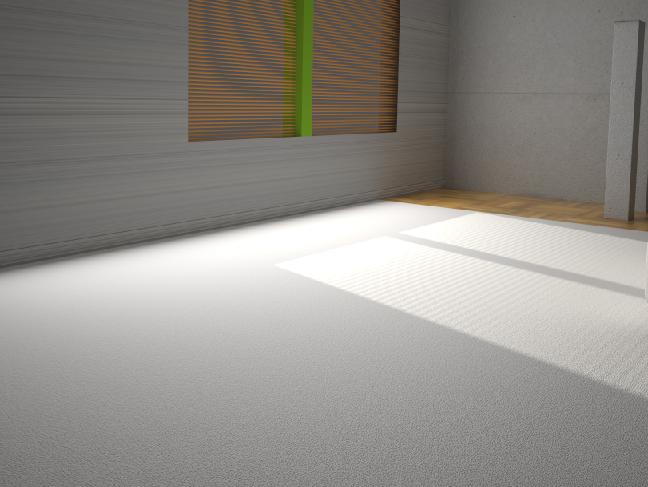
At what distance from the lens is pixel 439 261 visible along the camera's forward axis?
173 inches

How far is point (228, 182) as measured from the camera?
5.34 meters

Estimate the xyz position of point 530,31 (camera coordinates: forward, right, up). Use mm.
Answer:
(7202, 2171, 2210)

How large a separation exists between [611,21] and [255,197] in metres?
3.97

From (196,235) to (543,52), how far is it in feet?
14.0

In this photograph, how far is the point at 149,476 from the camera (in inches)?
75.1

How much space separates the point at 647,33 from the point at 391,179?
8.97ft

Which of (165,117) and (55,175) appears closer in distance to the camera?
(55,175)

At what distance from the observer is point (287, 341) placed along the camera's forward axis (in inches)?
115

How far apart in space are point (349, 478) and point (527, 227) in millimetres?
4089

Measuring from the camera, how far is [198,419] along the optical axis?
2230mm

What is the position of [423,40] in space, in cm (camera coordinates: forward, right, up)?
(733, 107, 215)

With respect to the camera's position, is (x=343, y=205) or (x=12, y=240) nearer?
(x=12, y=240)

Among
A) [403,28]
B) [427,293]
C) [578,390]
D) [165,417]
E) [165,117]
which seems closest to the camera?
[165,417]

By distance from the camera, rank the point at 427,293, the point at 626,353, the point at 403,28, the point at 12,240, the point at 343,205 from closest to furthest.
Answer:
the point at 626,353
the point at 427,293
the point at 12,240
the point at 343,205
the point at 403,28

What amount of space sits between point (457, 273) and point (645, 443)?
2.01 metres

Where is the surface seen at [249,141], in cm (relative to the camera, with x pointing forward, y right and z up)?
(546, -58, 79)

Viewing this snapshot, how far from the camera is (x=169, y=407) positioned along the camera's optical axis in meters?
2.31

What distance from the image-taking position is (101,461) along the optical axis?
6.48ft

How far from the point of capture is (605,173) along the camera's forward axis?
23.0 feet

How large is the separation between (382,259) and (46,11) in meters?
2.48

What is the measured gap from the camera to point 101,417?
7.31 feet
